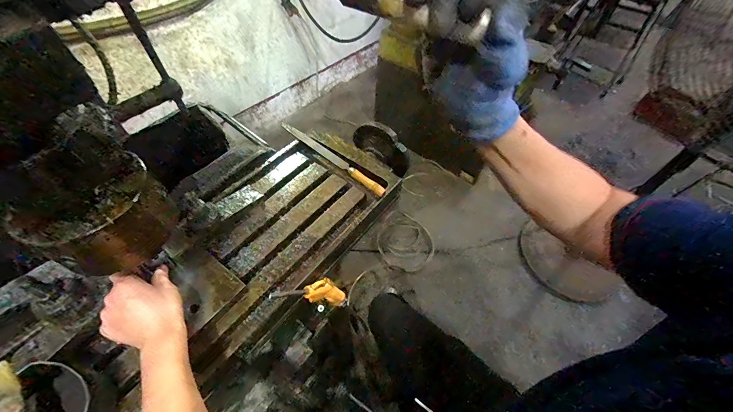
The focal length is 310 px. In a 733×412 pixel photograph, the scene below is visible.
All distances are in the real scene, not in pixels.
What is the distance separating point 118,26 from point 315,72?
106.8 centimetres

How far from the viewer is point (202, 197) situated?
542 mm

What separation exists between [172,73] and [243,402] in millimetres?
1477

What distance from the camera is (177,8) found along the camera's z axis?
1301 millimetres

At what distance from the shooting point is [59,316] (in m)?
0.363

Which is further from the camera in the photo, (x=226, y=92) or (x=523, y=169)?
(x=226, y=92)

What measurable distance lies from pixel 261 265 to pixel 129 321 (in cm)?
17.3

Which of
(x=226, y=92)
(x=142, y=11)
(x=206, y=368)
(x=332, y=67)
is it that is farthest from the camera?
(x=332, y=67)

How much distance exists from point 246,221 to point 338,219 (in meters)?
0.157

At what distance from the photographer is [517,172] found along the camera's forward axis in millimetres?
309

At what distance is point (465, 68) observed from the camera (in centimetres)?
22.4

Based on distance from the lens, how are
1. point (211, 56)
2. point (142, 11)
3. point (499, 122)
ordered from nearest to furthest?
point (499, 122) < point (142, 11) < point (211, 56)

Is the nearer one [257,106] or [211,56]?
[211,56]

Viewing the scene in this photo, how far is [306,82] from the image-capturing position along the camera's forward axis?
2.062 meters

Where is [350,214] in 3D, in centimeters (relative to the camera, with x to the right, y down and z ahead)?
(-2.8, 1.5, 56.3)

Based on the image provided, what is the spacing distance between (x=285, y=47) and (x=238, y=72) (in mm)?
309

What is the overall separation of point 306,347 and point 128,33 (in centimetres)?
136.2

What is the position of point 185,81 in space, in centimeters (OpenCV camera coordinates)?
(-85.7, -59.1, 148.6)

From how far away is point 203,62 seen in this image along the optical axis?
1.506 metres

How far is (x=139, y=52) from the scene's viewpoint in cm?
126.3

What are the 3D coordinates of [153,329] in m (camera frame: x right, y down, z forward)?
(-0.240, 0.139, 0.353)

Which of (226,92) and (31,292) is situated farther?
(226,92)

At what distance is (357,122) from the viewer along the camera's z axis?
7.130ft
